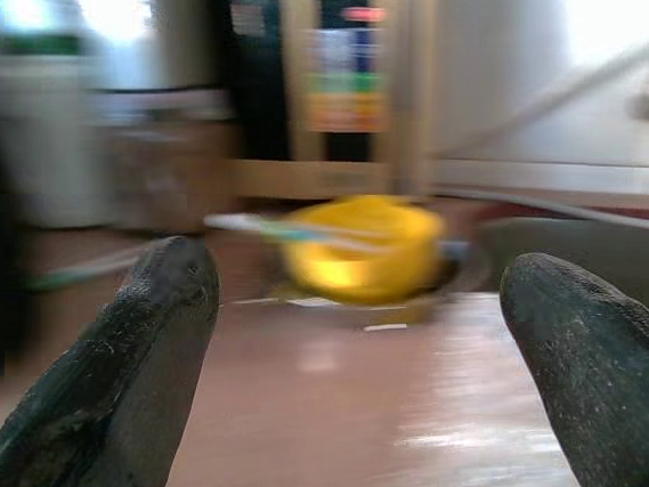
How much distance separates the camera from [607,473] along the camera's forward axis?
0.065m

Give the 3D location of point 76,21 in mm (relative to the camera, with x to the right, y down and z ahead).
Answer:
(-253, -228, 473)

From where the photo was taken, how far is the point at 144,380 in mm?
64

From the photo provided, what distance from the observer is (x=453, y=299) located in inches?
10.62

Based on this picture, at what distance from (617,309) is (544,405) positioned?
24 mm

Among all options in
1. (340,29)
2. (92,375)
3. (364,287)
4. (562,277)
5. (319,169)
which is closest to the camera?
(92,375)

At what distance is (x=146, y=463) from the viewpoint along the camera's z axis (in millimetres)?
67

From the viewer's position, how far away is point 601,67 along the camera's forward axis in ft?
1.791

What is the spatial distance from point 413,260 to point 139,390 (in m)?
0.276

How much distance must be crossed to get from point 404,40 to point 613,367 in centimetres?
44.3

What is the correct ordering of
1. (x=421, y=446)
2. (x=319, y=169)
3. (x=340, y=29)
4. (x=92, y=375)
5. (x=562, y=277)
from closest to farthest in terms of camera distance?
(x=92, y=375)
(x=562, y=277)
(x=421, y=446)
(x=340, y=29)
(x=319, y=169)

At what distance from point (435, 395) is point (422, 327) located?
0.089m

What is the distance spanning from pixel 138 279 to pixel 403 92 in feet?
1.422

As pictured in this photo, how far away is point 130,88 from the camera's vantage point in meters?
0.454

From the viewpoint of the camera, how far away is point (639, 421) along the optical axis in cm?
5.9

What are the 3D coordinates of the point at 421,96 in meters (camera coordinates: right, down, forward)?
(0.100, -0.153, 0.472)

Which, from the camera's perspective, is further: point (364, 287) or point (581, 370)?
point (364, 287)

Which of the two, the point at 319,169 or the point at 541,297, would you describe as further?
the point at 319,169

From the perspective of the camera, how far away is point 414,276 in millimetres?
325

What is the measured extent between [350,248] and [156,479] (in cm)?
25.6

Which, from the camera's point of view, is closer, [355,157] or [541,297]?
[541,297]

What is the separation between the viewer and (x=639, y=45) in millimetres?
528

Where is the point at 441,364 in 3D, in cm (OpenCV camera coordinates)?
(6.1, 6.3, 23.6)
